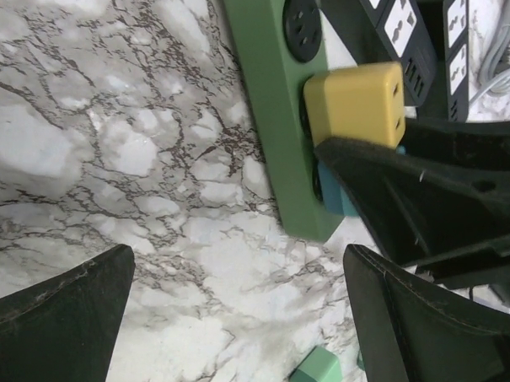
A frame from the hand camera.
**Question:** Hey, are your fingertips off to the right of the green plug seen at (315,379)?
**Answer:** nope

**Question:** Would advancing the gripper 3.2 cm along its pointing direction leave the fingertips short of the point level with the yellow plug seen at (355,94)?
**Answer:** yep

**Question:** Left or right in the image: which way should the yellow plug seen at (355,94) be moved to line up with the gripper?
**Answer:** left

